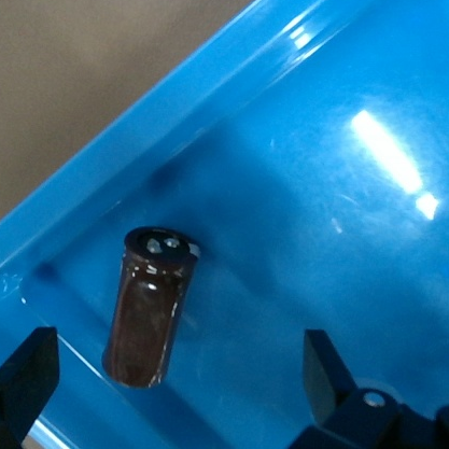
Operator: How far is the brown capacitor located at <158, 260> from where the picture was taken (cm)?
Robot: 15.3 centimetres.
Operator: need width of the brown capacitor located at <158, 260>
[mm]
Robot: 24 millimetres.
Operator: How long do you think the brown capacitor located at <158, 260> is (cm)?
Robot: 6.5 centimetres.
